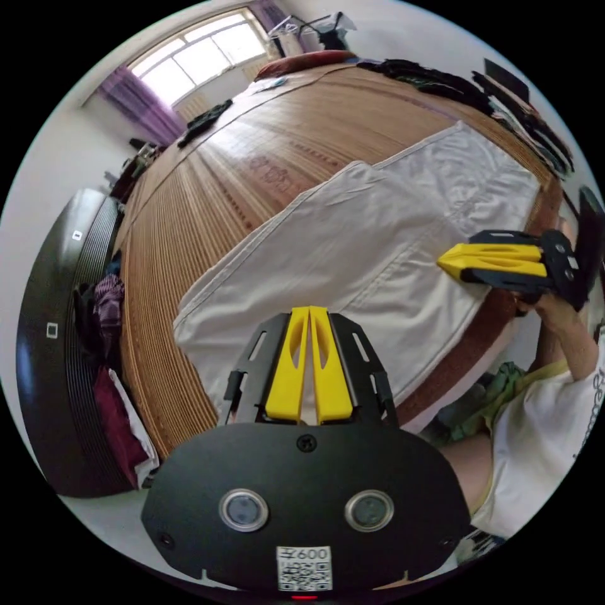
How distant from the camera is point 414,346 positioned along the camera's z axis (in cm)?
18.8

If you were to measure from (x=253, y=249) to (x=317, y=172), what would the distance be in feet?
0.730

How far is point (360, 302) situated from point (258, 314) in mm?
140

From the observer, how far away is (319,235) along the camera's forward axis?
0.234m

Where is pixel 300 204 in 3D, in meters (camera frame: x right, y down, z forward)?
(-0.008, -0.156, 0.243)

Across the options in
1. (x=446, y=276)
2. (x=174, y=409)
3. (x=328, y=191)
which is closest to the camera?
(x=446, y=276)

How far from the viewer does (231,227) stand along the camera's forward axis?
1.140 feet

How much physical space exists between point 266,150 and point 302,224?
0.367 m

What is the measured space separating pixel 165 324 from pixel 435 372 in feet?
1.772

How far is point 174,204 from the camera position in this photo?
1.543ft

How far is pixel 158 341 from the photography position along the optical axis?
1.155 ft

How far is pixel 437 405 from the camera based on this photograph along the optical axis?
192mm

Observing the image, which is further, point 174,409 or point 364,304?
point 174,409

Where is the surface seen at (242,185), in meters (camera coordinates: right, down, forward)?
(-0.160, -0.309, 0.370)

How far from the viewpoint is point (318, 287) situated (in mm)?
230

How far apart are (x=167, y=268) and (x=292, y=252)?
39.7cm

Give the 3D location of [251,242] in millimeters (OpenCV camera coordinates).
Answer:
(-84, -102, 260)

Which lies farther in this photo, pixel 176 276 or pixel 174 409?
pixel 176 276

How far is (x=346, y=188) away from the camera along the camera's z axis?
227mm

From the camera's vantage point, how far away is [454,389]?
7.42 inches

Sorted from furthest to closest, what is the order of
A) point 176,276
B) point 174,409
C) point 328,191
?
point 176,276, point 174,409, point 328,191

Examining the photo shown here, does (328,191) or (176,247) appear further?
(176,247)

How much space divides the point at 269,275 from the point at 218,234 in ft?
0.707
